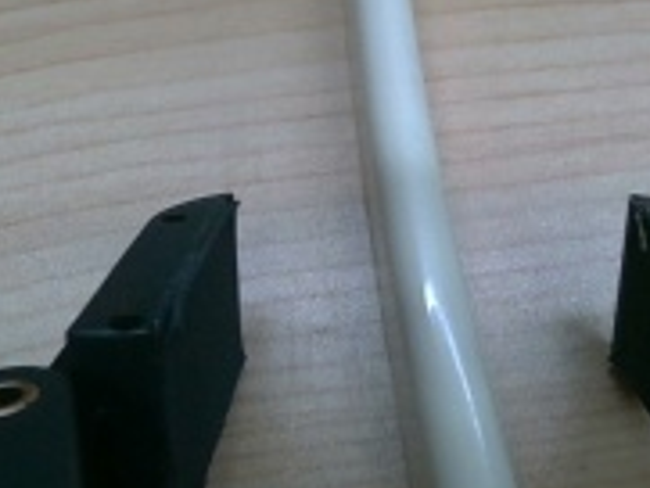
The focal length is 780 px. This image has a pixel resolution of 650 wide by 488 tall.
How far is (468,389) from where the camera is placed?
0.092m

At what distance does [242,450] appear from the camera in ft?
0.337

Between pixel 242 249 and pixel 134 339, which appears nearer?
pixel 134 339

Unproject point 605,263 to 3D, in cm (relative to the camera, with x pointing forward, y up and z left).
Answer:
(11.3, -0.3, -4.1)

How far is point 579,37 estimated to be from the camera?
0.436 feet

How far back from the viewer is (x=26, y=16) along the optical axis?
0.457 ft

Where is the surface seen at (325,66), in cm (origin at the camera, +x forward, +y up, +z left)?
(13.2, 3.0, 0.0)

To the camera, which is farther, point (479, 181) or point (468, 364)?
point (479, 181)

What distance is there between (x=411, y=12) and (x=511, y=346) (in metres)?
0.053

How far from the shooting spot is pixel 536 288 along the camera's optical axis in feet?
0.366

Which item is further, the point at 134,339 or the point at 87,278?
the point at 87,278

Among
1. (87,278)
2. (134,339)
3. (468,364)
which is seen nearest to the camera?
(134,339)

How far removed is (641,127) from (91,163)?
88 mm

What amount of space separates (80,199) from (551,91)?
0.078 meters

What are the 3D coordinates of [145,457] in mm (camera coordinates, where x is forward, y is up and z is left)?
(72, -19, 16)

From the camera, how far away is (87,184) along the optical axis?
0.122 m

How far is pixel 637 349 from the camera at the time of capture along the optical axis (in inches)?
3.52

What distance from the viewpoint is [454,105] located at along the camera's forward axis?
0.127 meters

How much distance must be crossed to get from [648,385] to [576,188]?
4.1cm

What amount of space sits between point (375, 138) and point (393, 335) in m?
0.028

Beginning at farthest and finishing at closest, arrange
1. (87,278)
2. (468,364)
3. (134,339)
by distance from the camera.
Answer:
(87,278)
(468,364)
(134,339)

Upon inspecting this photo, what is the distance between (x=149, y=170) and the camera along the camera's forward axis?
12.3 centimetres

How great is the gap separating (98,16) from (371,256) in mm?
68
